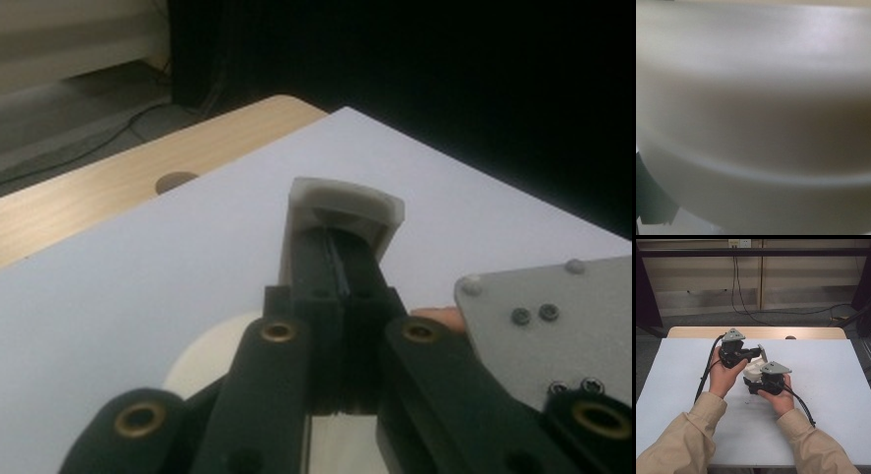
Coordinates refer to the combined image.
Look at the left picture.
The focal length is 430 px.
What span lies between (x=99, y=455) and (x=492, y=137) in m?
0.720

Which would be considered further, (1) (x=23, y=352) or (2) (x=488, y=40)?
(2) (x=488, y=40)

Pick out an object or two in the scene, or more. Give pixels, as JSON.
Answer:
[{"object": "lid", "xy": [342, 212]}]

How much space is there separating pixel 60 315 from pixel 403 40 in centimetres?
67.5

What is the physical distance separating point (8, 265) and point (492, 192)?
437mm

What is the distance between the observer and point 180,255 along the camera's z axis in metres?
0.316

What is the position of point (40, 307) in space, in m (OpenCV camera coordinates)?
(-0.178, 0.045, 0.262)

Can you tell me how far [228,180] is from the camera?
39.4 centimetres

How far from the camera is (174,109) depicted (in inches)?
68.07

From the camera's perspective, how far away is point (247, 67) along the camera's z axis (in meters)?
1.264

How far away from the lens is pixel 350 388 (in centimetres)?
8.3

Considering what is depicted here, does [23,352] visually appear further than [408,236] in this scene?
No

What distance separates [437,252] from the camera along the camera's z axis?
373mm

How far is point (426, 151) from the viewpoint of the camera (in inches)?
19.62

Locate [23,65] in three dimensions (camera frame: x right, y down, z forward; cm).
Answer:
(-88.5, -51.7, 122.0)

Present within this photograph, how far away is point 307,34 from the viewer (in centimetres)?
91.6

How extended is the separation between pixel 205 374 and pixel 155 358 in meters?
0.146

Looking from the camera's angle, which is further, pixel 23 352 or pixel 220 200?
pixel 220 200
